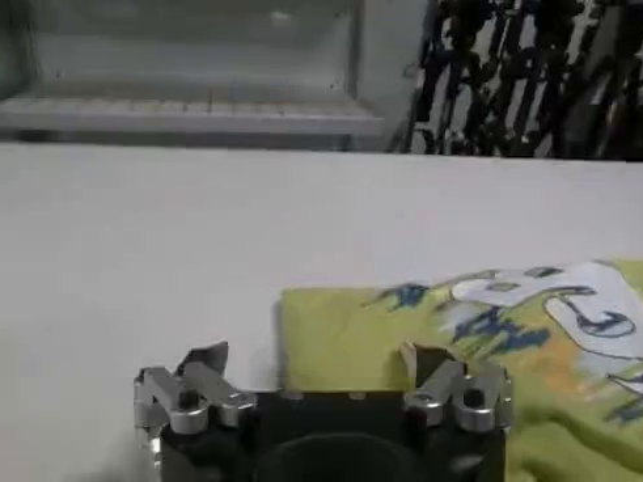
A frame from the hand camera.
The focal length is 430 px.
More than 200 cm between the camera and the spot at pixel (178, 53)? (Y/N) N
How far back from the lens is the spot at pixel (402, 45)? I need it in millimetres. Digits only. 1331
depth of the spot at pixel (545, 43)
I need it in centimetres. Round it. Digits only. 126
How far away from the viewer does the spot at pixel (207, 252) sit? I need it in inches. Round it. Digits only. 13
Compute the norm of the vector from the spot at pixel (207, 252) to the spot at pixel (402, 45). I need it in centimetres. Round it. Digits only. 121
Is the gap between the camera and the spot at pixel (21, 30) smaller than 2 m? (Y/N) Y
